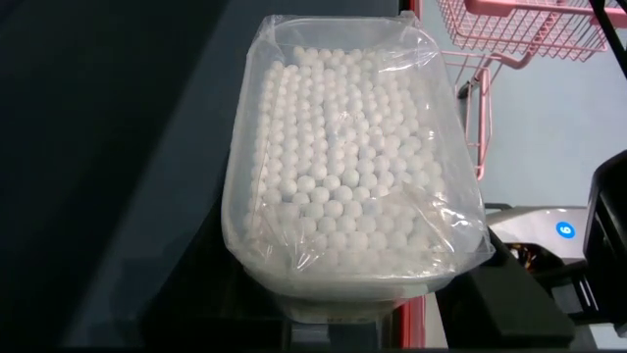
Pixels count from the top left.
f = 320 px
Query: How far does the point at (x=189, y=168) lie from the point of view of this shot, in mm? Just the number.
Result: 187
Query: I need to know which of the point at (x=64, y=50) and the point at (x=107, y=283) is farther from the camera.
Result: point at (x=64, y=50)
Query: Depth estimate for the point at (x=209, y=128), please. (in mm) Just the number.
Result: 198
